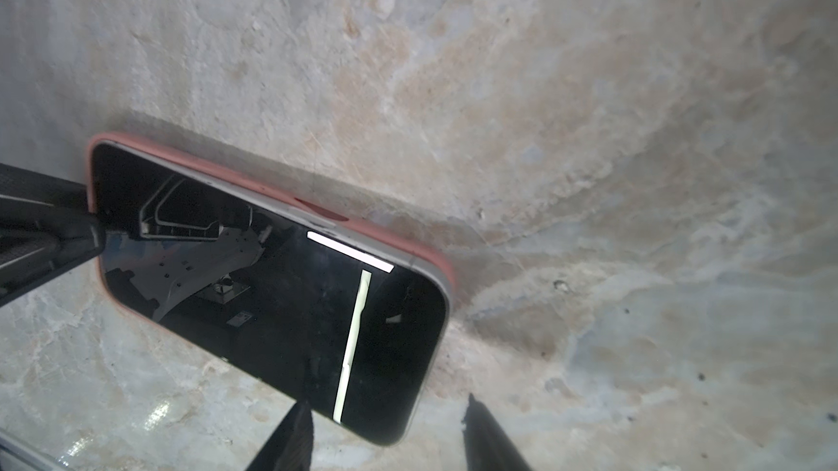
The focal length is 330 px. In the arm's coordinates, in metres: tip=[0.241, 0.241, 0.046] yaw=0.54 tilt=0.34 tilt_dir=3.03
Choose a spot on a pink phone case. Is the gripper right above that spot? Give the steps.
Pink phone case: at (322, 212)
Spot straight below the gripper: (403, 364)
Error right in the image ~ -0.030 m
Error up in the image ~ 0.051 m
Image right, in the arm's axes = (cos(yaw), sin(yaw)) = (cos(0.54), sin(0.54)) = (0.858, 0.514)
Image up, in the arm's axes = (-sin(yaw), cos(yaw)) = (-0.514, 0.858)
Move = error right * image right + error up * image up = -0.030 * (0.858, 0.514) + 0.051 * (-0.514, 0.858) = (-0.052, 0.028) m
Goal = tip + move = (0.241, 0.241) + (-0.052, 0.028) = (0.189, 0.269) m
Length of the move = sqrt((-0.052)**2 + 0.028**2) = 0.059 m
Lined up (within 0.02 m)? 0.059 >= 0.02, so no
